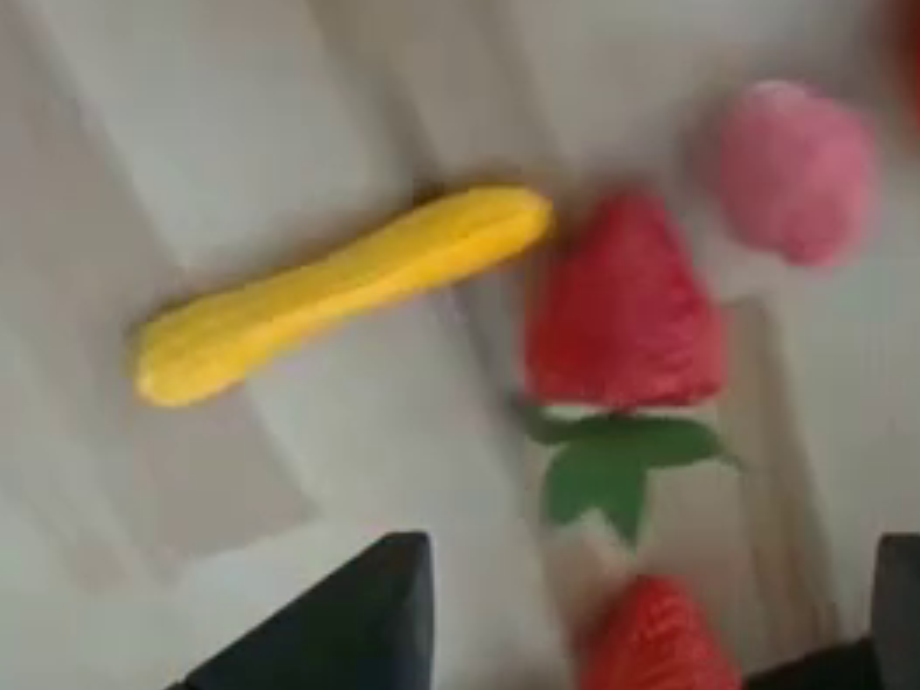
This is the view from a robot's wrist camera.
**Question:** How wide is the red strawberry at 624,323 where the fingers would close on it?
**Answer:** 2.6 centimeters

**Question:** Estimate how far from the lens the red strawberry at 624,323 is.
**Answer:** 16.7 centimeters

